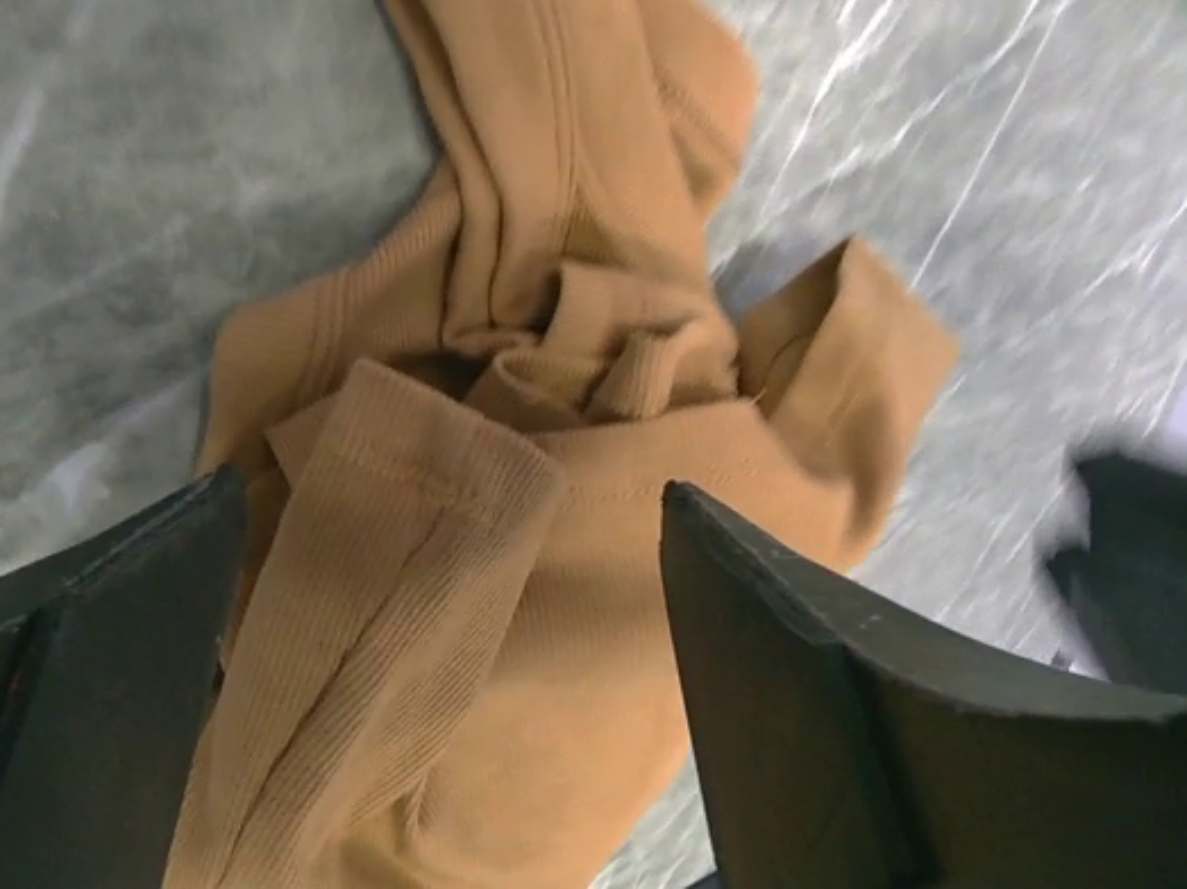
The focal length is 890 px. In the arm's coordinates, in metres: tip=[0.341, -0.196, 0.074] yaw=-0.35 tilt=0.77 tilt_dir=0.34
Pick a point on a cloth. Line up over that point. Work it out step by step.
Cloth: pixel (459, 418)
Going straight down, the gripper lands at: (398, 458)
Gap right in the image ≈ 0.012 m
Gap up in the image ≈ 0.006 m
Image right, in the arm's axes = (cos(yaw), sin(yaw)) = (cos(-0.35), sin(-0.35)) = (0.939, -0.343)
Image up, in the arm's axes = (-sin(yaw), cos(yaw)) = (0.343, 0.939)
Move = gap right × image right + gap up × image up = 0.012 × (0.939, -0.343) + 0.006 × (0.343, 0.939) = (0.013, 0.002) m
New position = tip + move = (0.341, -0.196) + (0.013, 0.002) = (0.354, -0.194) m
Distance to move = √(0.013² + 0.002²) = 0.013 m
Lined up to begin with (within 0.02 m)? 0.013 < 0.02, so yes
